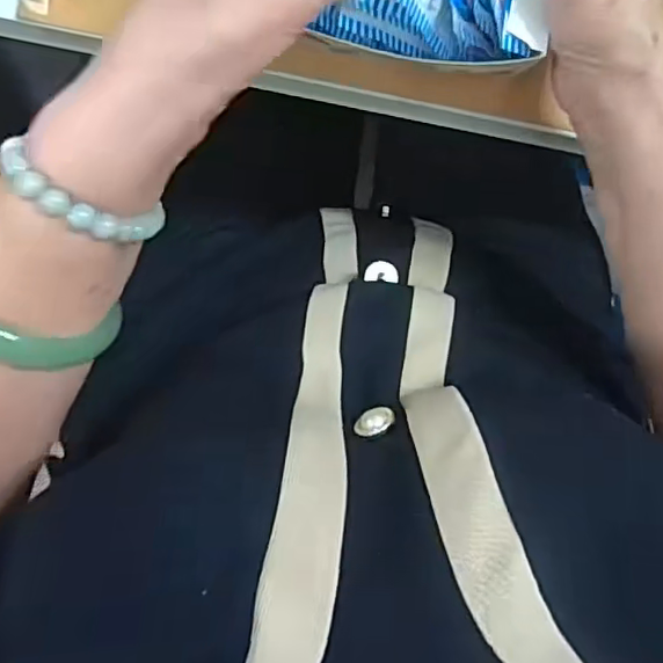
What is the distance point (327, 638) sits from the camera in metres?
0.21

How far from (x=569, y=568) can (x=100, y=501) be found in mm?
162

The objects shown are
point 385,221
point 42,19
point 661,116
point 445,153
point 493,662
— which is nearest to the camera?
point 493,662

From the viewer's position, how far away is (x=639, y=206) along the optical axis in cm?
28.9

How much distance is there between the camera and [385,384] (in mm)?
318

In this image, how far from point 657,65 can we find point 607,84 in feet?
0.07

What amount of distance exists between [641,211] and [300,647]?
0.22 m

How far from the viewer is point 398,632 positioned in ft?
0.69

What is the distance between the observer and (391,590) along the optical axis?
0.721 ft

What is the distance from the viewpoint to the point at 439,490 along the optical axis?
0.24 m

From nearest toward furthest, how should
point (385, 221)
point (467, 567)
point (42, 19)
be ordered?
point (467, 567) → point (42, 19) → point (385, 221)

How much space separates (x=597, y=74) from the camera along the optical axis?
10.18 inches

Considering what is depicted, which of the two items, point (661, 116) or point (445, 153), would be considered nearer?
point (661, 116)

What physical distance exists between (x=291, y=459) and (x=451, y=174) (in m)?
0.33

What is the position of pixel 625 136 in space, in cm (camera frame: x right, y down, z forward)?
(12.8, -8.5, 26.8)

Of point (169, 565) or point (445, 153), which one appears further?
point (445, 153)

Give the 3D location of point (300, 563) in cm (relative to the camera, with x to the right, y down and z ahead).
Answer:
(-0.7, 6.9, 22.5)

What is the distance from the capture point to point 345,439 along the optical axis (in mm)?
279

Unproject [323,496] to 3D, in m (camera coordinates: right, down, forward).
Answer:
(0.000, 0.055, 0.247)

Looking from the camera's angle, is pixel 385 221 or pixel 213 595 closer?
pixel 213 595

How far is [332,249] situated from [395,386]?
135 mm

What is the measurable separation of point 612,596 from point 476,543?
1.74 inches

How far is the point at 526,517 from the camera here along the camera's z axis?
23.6 cm
